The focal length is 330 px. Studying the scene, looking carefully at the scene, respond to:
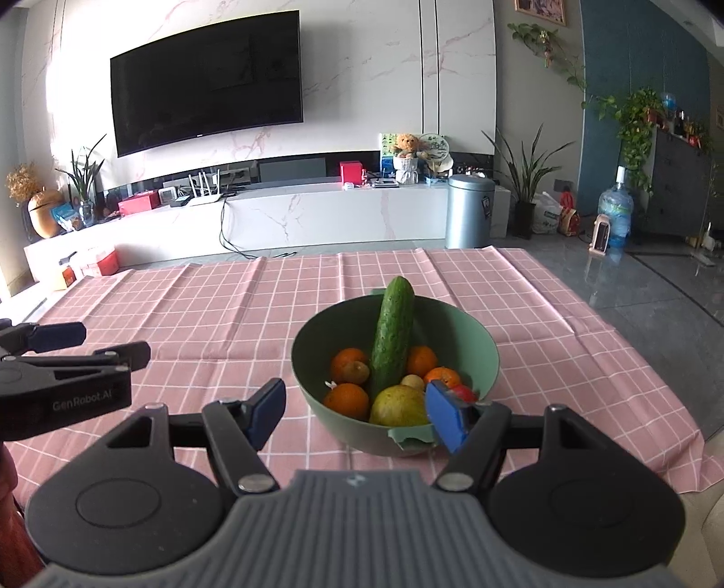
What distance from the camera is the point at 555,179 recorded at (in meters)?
1.99

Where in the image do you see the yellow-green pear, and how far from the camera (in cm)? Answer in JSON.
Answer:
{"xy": [398, 407], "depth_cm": 26.6}

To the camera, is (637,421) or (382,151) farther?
(382,151)

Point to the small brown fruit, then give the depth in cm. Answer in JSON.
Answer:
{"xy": [355, 372], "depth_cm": 32.6}

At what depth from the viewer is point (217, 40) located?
1315 millimetres

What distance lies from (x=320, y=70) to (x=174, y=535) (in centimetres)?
204.9

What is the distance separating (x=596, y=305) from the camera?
4.117 feet

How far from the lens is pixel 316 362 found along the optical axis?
348 mm

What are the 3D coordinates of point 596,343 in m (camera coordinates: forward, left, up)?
(0.408, -0.354, -0.058)

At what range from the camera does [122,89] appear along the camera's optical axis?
4.417 feet

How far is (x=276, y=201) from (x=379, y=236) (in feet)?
1.96

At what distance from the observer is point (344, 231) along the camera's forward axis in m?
1.83

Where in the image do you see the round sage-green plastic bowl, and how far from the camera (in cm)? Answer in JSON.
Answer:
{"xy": [487, 362], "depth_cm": 30.9}

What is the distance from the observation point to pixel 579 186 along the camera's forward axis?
2009mm

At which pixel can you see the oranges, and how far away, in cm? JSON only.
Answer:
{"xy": [346, 400], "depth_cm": 30.3}

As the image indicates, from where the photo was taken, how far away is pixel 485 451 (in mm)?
67

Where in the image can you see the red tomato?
(463, 392)

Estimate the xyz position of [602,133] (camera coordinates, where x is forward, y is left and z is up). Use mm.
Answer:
(1796, -1841, 1283)

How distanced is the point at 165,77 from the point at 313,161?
3.519 ft

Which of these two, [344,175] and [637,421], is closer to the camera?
[637,421]

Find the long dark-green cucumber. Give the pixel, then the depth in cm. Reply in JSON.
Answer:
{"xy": [394, 337], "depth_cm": 34.1}

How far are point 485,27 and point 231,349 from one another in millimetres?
2257
